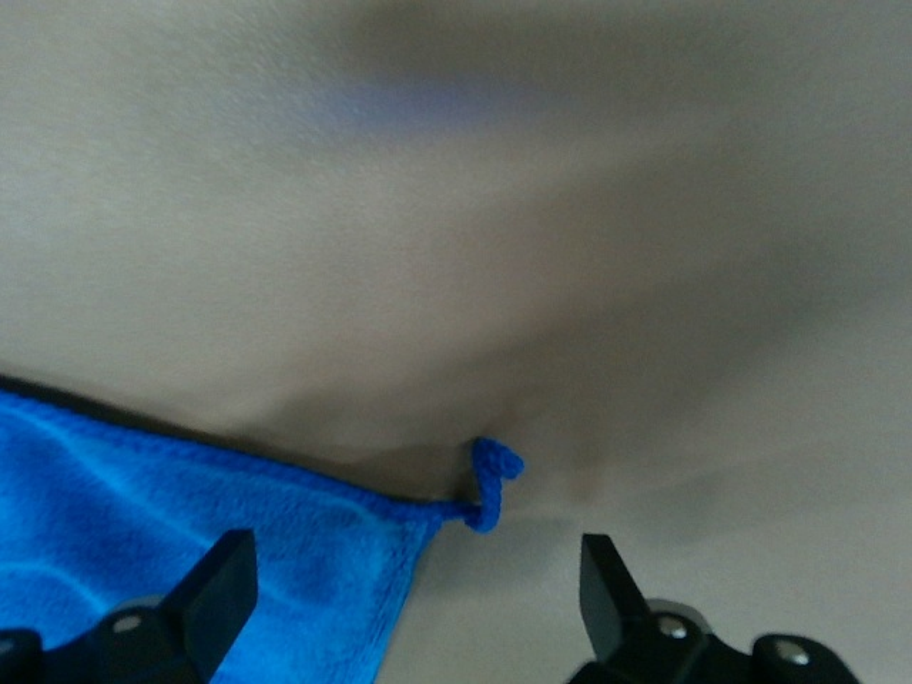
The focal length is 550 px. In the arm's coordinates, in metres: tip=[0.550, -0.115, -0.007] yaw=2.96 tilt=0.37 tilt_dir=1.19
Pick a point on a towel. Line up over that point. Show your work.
Towel: at (111, 509)
Where the gripper would land: (423, 544)
Error right in the image: about -0.087 m
Error up in the image: about 0.016 m
Image right, in the arm's axes = (cos(yaw), sin(yaw)) = (cos(2.96), sin(2.96)) = (-0.984, 0.181)
Image up, in the arm's axes = (-sin(yaw), cos(yaw)) = (-0.181, -0.984)
Move = error right * image right + error up * image up = -0.087 * (-0.984, 0.181) + 0.016 * (-0.181, -0.984) = (0.083, -0.031) m
Goal = tip + move = (0.550, -0.115) + (0.083, -0.031) = (0.633, -0.146) m
Distance to move = sqrt(0.083^2 + (-0.031)^2) = 0.089 m
Lined up already (within 0.02 m)? 0.089 >= 0.02, so no
